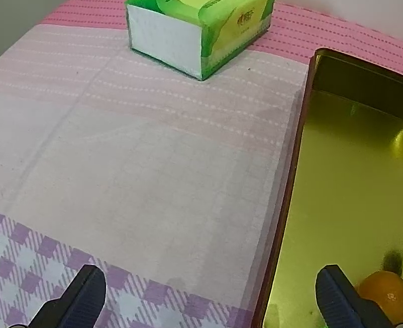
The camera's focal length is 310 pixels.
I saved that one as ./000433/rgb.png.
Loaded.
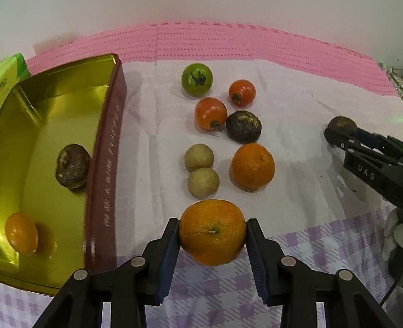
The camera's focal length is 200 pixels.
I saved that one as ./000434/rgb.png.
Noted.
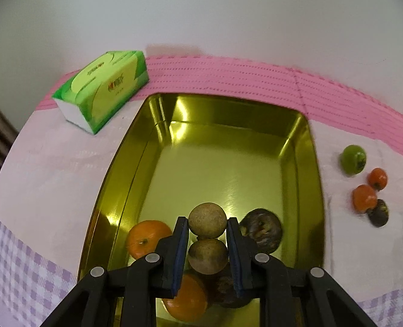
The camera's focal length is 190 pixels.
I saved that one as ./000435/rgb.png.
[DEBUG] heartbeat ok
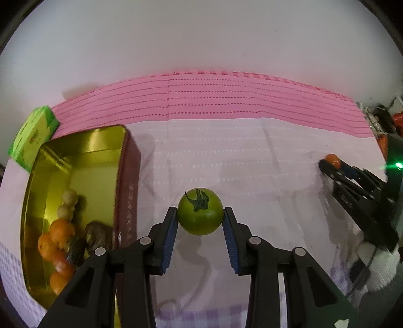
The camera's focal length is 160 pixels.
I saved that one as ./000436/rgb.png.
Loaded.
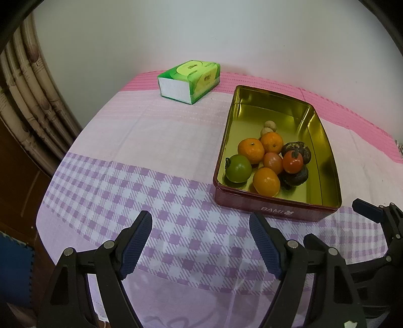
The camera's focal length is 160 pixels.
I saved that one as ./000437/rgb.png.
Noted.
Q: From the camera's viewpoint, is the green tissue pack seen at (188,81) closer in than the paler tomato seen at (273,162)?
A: no
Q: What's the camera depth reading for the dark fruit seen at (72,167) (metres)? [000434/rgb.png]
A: ~0.148 m
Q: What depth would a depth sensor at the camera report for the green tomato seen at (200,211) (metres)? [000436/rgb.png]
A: ~0.107 m
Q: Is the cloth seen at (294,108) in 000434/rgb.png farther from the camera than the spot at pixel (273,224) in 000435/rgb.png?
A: yes
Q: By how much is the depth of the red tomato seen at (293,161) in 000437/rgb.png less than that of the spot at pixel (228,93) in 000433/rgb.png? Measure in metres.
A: 0.098 m
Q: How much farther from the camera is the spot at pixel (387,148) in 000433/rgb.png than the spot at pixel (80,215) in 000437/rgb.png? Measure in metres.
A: 0.045 m
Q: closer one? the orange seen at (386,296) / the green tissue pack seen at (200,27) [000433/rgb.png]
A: the orange
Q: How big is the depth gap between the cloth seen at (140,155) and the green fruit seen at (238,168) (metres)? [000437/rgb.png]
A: ~0.056 m
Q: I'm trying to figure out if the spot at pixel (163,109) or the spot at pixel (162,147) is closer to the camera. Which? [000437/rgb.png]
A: the spot at pixel (162,147)
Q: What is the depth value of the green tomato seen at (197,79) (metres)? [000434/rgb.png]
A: ~0.203 m
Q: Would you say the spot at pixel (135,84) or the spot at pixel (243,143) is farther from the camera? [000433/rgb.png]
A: the spot at pixel (135,84)
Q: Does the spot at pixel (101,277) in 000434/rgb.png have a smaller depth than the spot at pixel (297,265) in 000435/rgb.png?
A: yes
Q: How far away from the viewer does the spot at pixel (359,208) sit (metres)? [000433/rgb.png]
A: ~0.205 m
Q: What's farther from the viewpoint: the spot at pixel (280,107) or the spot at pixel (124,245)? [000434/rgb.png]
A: the spot at pixel (280,107)
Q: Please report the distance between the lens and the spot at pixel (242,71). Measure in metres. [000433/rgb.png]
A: ~0.289 m
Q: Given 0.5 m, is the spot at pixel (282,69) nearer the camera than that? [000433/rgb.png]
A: yes
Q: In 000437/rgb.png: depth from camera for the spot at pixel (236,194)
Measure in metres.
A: ~0.162 m
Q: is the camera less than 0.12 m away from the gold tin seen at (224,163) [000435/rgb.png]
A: no
